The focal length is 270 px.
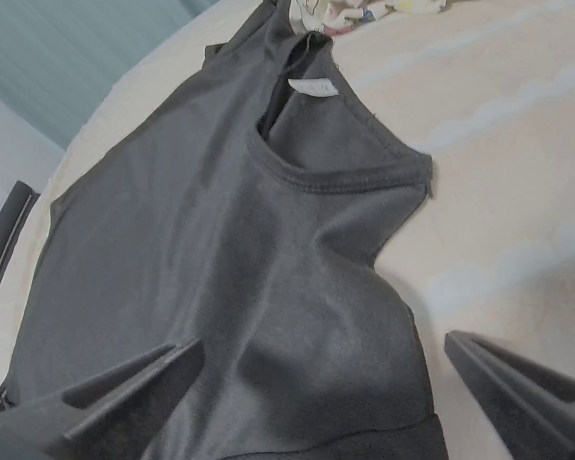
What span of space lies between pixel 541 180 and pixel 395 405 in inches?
4.27

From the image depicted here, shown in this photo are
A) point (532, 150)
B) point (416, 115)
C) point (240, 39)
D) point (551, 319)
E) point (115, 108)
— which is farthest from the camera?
point (115, 108)

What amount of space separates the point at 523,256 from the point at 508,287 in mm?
14

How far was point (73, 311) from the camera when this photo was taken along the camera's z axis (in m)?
0.250

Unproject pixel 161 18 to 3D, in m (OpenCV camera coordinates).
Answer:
(-0.738, -1.148, 1.208)

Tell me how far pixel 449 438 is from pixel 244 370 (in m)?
0.084

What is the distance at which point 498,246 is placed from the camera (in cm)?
9.0

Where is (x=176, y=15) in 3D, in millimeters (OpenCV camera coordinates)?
(-642, -1149, 1191)

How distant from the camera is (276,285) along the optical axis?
0.126 m

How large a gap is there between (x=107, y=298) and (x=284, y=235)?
0.186 meters

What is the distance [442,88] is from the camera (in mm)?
136

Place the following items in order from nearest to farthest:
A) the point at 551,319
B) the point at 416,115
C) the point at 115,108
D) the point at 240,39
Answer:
the point at 551,319, the point at 416,115, the point at 240,39, the point at 115,108

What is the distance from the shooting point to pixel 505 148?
102 mm

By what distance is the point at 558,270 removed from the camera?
0.073 metres

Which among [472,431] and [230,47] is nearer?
[472,431]

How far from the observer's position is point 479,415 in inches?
2.76

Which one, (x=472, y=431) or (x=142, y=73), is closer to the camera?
(x=472, y=431)

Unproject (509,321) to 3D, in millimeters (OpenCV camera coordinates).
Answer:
(78, 35, 77)

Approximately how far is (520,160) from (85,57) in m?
2.220

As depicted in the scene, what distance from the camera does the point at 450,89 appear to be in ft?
0.435

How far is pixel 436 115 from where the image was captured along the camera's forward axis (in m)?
0.131

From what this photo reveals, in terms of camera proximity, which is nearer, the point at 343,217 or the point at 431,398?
the point at 431,398

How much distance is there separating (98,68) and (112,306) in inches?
79.77
